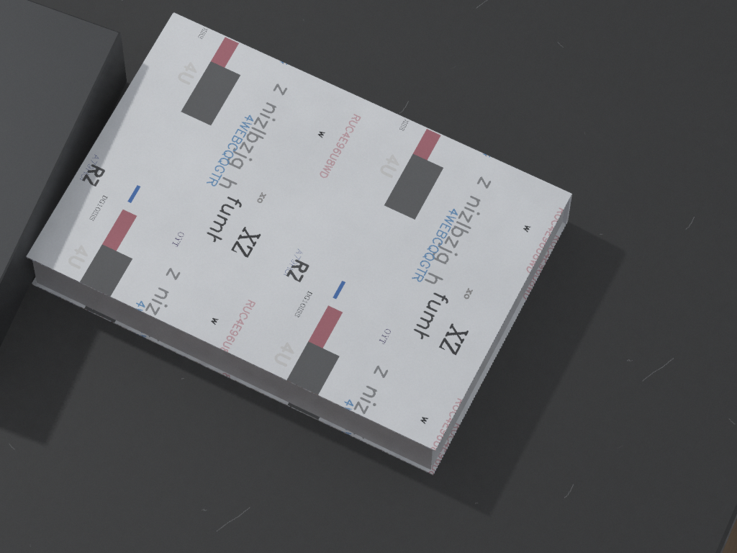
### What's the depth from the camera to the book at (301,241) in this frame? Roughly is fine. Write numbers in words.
Five feet.

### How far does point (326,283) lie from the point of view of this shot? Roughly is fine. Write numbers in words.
Five feet.

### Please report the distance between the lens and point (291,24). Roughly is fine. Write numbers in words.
Five feet.

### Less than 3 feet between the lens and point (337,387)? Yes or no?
No.

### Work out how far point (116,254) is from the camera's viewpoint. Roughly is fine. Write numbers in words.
Five feet.

